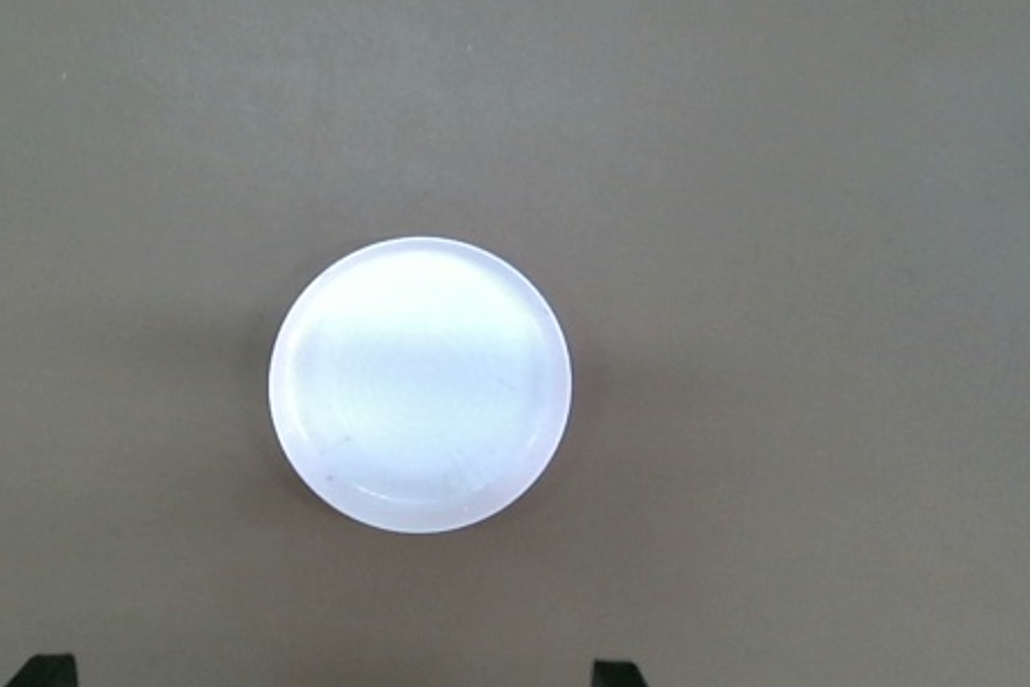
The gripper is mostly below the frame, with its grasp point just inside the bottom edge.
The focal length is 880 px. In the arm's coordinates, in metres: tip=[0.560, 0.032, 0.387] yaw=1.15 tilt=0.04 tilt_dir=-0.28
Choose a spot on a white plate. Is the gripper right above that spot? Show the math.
White plate: at (419, 383)
Going straight down, the gripper lands at: (373, 362)
Offset right in the picture ~ 0.028 m
Offset up in the picture ~ -0.014 m
Picture right, in the arm's axes = (cos(yaw), sin(yaw)) = (cos(1.15), sin(1.15)) = (0.408, 0.913)
Picture up, in the arm's axes = (-sin(yaw), cos(yaw)) = (-0.913, 0.408)
Move = offset right * picture right + offset up * picture up = 0.028 * (0.408, 0.913) + (-0.014) * (-0.913, 0.408) = (0.024, 0.020) m
New position = tip + move = (0.560, 0.032) + (0.024, 0.020) = (0.584, 0.052) m
Distance to move = sqrt(0.024**2 + 0.020**2) = 0.031 m
Lined up (within 0.02 m)? 0.031 >= 0.02, so no
